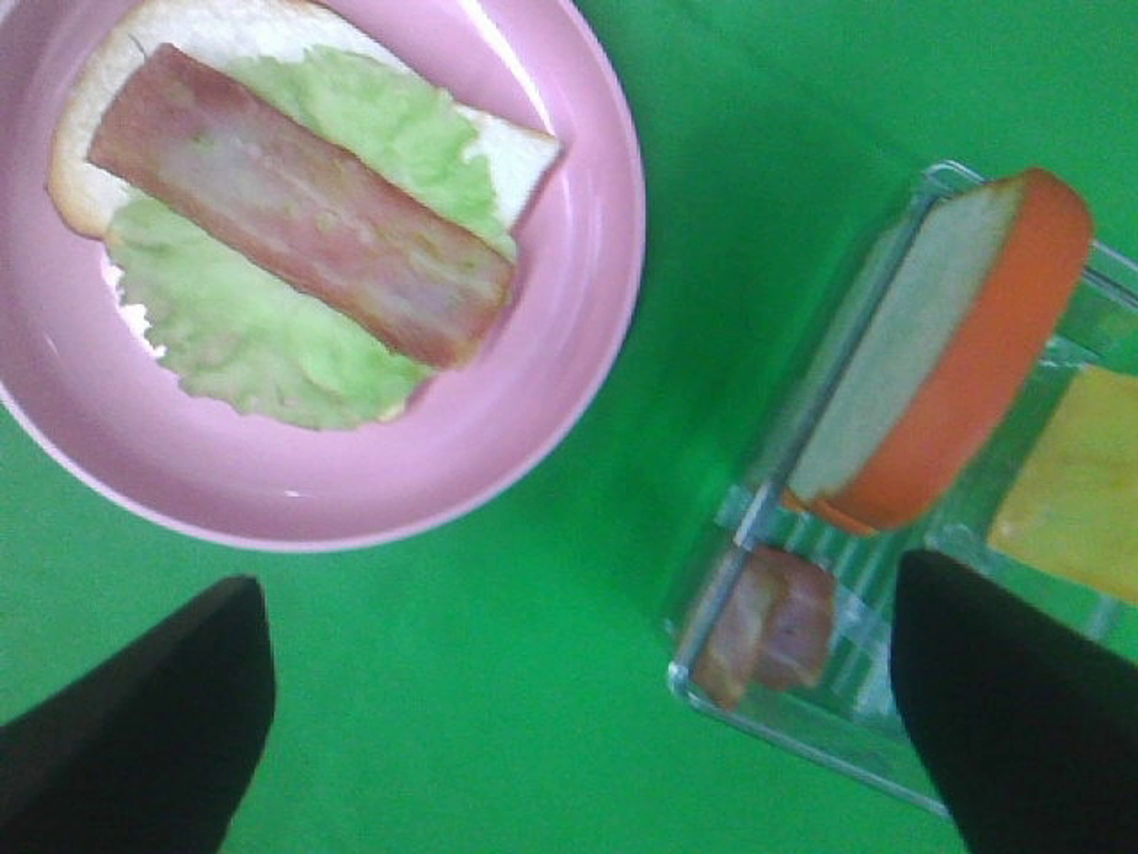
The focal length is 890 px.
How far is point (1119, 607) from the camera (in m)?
0.367
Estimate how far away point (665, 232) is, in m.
0.321
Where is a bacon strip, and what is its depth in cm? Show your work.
Pixel: (187, 134)
Opposite edges: (268, 269), (343, 148)
Size in pixels = √((343 − 268)² + (269 − 148)²) = 142 px
Real size ≈ 4.3 cm
Distance = focal length × real size ÷ size in pixels = 890 × 4.3 ÷ 142 = 27.0 cm
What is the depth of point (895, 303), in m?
0.261
